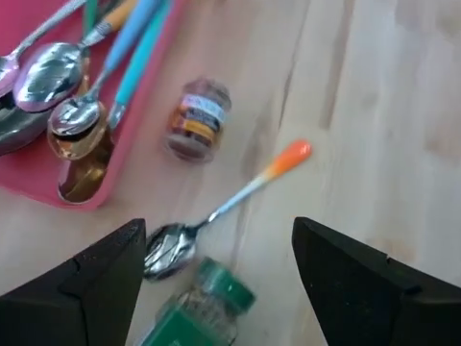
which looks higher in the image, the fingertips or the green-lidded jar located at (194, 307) the fingertips
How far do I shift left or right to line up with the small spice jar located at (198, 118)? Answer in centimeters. left: 0.6
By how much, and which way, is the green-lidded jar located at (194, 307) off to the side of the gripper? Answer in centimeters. left: 0.9
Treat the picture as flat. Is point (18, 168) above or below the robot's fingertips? above
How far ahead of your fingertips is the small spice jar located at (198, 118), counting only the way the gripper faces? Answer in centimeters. 11.8
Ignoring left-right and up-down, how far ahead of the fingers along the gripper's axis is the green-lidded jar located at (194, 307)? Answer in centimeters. 5.1
